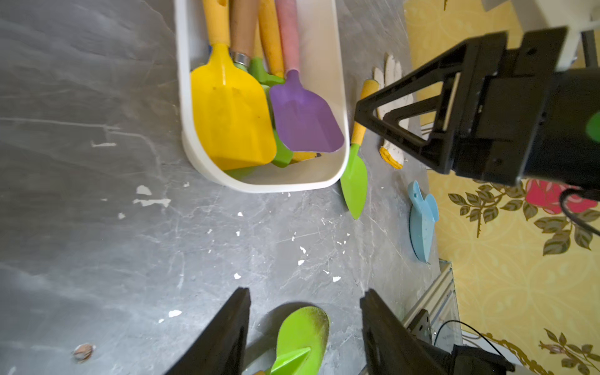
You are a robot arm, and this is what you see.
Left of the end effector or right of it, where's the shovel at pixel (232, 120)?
left
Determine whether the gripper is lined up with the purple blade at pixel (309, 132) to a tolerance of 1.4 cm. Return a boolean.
false
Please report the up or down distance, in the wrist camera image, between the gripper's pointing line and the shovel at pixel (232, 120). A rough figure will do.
up: 5 cm
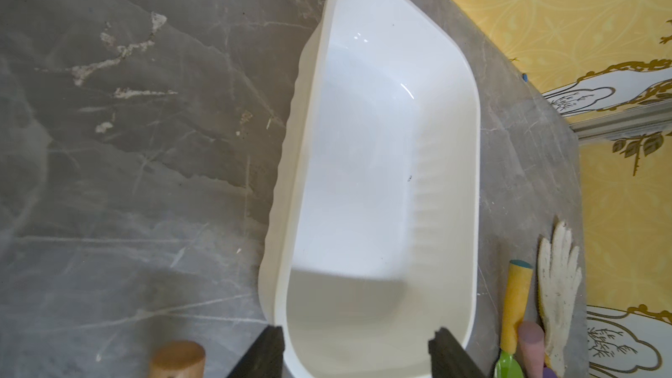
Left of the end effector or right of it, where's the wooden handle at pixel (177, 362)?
left
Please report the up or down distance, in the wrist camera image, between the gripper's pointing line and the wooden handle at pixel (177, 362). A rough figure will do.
down: 4 cm
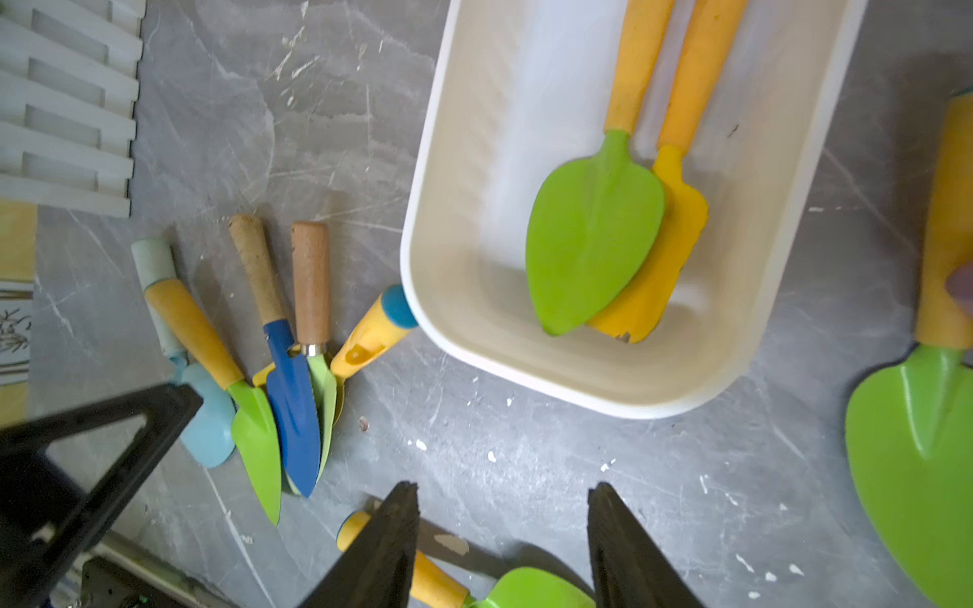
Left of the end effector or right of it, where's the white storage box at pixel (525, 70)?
right
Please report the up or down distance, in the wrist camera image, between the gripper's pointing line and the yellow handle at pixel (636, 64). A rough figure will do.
up: 11 cm
